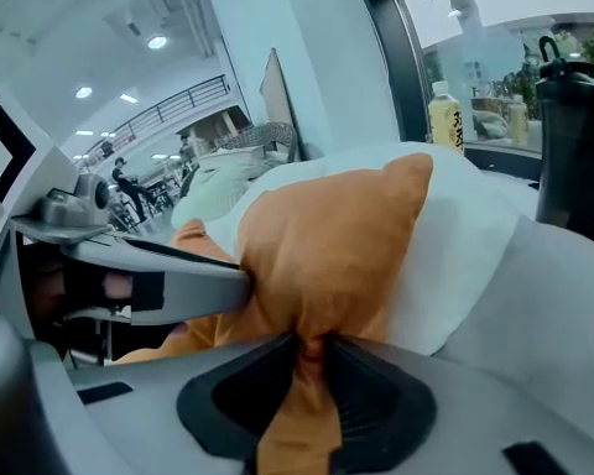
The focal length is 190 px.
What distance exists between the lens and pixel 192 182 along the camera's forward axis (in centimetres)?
67.3

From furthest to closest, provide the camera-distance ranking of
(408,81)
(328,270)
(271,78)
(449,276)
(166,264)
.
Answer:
(271,78) > (408,81) > (449,276) > (328,270) > (166,264)

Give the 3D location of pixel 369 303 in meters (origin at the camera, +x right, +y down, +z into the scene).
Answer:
(0.044, 0.040, 0.104)

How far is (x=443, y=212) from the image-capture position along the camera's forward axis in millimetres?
136

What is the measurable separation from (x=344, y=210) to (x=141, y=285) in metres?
0.11

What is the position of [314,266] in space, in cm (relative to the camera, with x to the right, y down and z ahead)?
(1.0, 1.6, 10.2)

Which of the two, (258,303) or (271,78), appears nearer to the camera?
(258,303)

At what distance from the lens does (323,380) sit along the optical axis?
0.10m

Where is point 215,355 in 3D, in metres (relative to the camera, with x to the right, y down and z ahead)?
(-0.036, 0.052, 0.070)

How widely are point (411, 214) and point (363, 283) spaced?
5.4cm

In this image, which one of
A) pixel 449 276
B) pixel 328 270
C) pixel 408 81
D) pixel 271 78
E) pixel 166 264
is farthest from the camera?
pixel 271 78

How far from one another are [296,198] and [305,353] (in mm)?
98

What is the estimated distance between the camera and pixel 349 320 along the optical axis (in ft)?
0.33

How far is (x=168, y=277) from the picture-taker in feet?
0.25

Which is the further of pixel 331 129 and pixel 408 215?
pixel 331 129

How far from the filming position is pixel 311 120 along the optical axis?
59.2cm

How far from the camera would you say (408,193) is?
0.10m

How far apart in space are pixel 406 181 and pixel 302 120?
73.1cm

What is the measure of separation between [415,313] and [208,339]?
0.26m

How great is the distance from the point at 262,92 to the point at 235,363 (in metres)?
1.48

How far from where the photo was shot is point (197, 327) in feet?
0.77

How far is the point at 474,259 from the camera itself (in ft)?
0.37

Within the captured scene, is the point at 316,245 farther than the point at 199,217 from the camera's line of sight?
No
